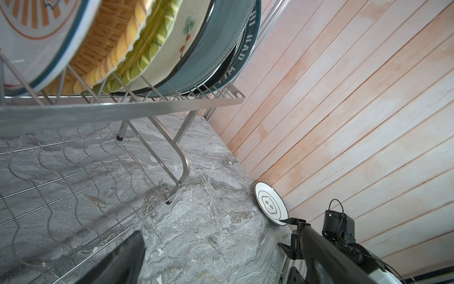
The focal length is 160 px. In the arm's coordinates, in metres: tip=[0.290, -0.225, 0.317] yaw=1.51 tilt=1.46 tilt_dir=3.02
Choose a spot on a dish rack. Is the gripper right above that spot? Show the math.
Dish rack: at (76, 172)
Where the gripper would land: below the picture
Gap right in the picture ≈ -0.188 m
Gap up in the picture ≈ 0.215 m
Picture right, in the arm's axes = (cos(yaw), sin(yaw)) = (cos(1.51), sin(1.51)) = (0.061, 0.998)
Picture up, in the arm's axes = (-sin(yaw), cos(yaw)) = (-0.998, 0.061)
Move = gap right × picture right + gap up × picture up = -0.188 × (0.061, 0.998) + 0.215 × (-0.998, 0.061) = (-0.226, -0.175) m
Target = tip + move = (0.290, -0.225) + (-0.226, -0.175) = (0.064, -0.400) m
Distance to move = √((-0.226)² + (-0.175)²) = 0.286 m
Lined up (within 0.02 m)? 0.286 ≥ 0.02, so no
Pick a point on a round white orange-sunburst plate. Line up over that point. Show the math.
Round white orange-sunburst plate: at (45, 28)
Where the gripper would land: below the picture
Gap right in the picture ≈ -0.152 m
Gap up in the picture ≈ 0.083 m
Picture right, in the arm's axes = (cos(yaw), sin(yaw)) = (cos(1.51), sin(1.51)) = (0.061, 0.998)
Picture up, in the arm's axes = (-sin(yaw), cos(yaw)) = (-0.998, 0.061)
Move = gap right × picture right + gap up × picture up = -0.152 × (0.061, 0.998) + 0.083 × (-0.998, 0.061) = (-0.092, -0.147) m
Target = tip + move = (0.290, -0.225) + (-0.092, -0.147) = (0.198, -0.372) m
Distance to move = √((-0.092)² + (-0.147)²) = 0.173 m
Lined up already (within 0.02 m)? 0.173 ≥ 0.02, so no
